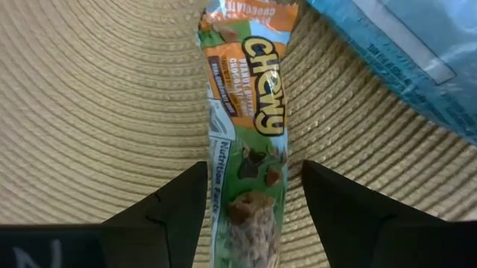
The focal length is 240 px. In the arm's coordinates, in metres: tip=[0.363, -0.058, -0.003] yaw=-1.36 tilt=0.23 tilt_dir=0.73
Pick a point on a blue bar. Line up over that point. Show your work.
Blue bar: at (417, 51)
Going straight down, the gripper lands at: (260, 173)
Error right in the picture ≈ 0.048 m
Error up in the picture ≈ 0.048 m
Picture right, in the arm's axes = (cos(yaw), sin(yaw)) = (cos(-1.36), sin(-1.36)) = (0.209, -0.978)
Picture up, in the arm's axes = (-sin(yaw), cos(yaw)) = (0.978, 0.209)
Move = error right * picture right + error up * picture up = 0.048 * (0.209, -0.978) + 0.048 * (0.978, 0.209) = (0.057, -0.037) m
Goal = tip + move = (0.363, -0.058) + (0.057, -0.037) = (0.420, -0.095) m
Distance to move = sqrt(0.057^2 + (-0.037)^2) = 0.068 m
Lined up before moving (within 0.02 m)? 0.068 >= 0.02, so no
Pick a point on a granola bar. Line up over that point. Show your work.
Granola bar: at (250, 141)
Going straight down, the gripper lands at: (260, 173)
Error right in the picture ≈ -0.003 m
Error up in the picture ≈ 0.019 m
Picture right, in the arm's axes = (cos(yaw), sin(yaw)) = (cos(-1.36), sin(-1.36)) = (0.209, -0.978)
Picture up, in the arm's axes = (-sin(yaw), cos(yaw)) = (0.978, 0.209)
Move = error right * picture right + error up * picture up = -0.003 * (0.209, -0.978) + 0.019 * (0.978, 0.209) = (0.018, 0.007) m
Goal = tip + move = (0.363, -0.058) + (0.018, 0.007) = (0.381, -0.051) m
Distance to move = sqrt(0.018^2 + 0.007^2) = 0.019 m
Lined up before moving (within 0.02 m)? 0.019 < 0.02, so yes
